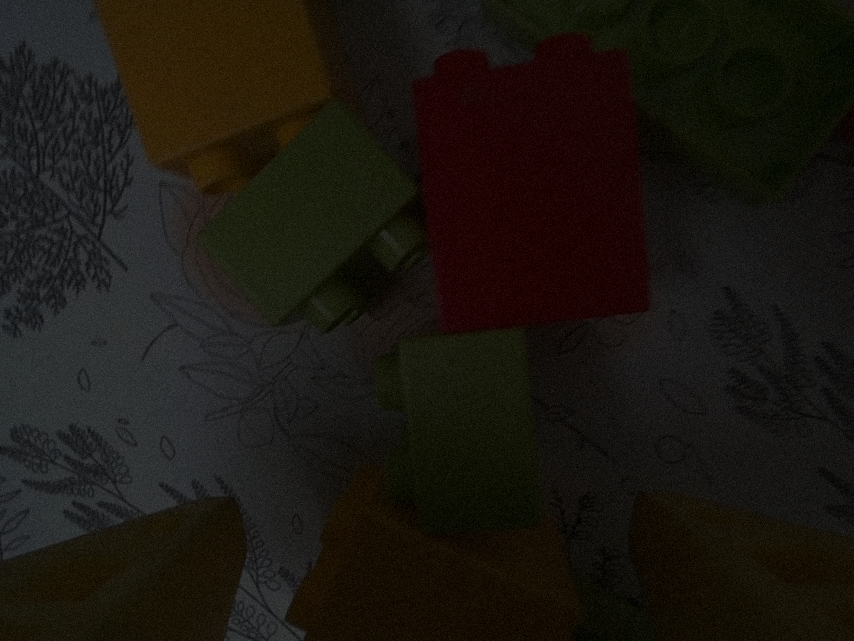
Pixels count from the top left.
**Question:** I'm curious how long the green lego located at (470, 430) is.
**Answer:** 3.1 centimeters

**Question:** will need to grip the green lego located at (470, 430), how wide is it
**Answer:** 2.0 centimeters

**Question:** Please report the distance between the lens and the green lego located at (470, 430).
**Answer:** 8.0 centimeters

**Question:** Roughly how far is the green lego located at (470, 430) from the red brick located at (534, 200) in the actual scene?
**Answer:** 3.6 centimeters

